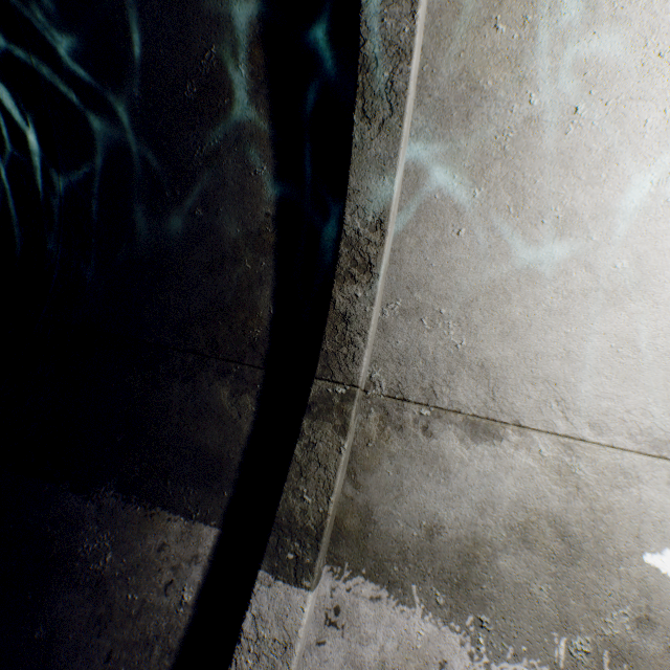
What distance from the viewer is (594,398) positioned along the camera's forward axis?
5.82 feet

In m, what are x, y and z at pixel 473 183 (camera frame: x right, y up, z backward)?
(0.75, 0.82, -1.81)

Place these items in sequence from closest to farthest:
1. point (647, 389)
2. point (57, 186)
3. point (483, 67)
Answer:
point (483, 67) → point (647, 389) → point (57, 186)

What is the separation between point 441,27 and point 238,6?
1.05 metres

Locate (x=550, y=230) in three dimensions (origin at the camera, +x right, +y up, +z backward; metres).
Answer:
(1.14, 0.55, -1.78)

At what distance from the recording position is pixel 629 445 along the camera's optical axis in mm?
1705

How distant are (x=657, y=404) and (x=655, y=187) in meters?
1.08

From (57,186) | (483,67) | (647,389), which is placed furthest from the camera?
(57,186)

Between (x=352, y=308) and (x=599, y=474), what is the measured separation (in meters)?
1.51

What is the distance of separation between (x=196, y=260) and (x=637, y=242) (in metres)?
2.56

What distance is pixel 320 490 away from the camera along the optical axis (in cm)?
164

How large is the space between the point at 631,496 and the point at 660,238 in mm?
1287

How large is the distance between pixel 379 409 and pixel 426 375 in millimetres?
340

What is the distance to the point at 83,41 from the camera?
2.05m

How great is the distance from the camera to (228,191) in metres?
2.18

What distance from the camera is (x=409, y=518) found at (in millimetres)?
1734

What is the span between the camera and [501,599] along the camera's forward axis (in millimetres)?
1555

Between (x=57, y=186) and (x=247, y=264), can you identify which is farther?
(x=57, y=186)

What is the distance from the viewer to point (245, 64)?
1.87 m

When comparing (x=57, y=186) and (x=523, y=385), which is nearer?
(x=523, y=385)

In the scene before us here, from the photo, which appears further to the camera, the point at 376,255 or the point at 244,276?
the point at 244,276

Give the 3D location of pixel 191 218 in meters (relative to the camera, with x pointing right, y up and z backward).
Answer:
(-0.98, 0.80, -2.29)

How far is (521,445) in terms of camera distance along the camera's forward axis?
1783mm
